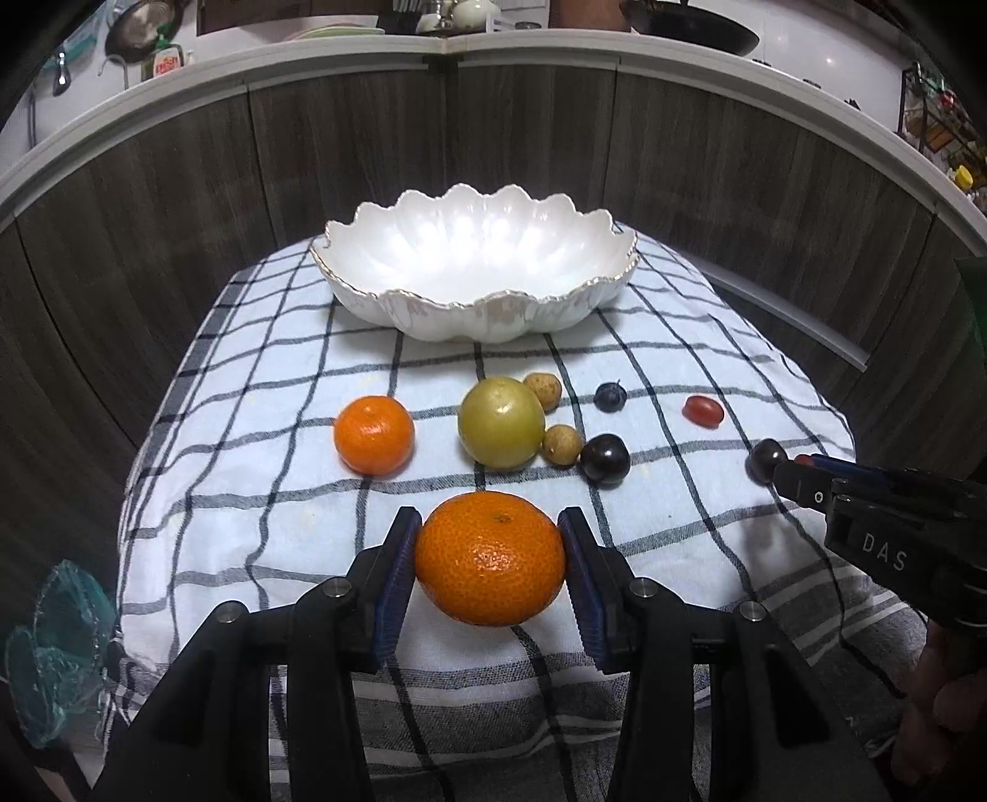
<question>At a constant speed, which of the orange at pixel 488,553 or the blueberry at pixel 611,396 would the camera reach later if heading straight for it?</question>
<answer>The blueberry</answer>
<question>Does the orange at pixel 488,553 fail to be farther from the lens than the green fruit at pixel 501,419?</question>
<answer>Yes</answer>
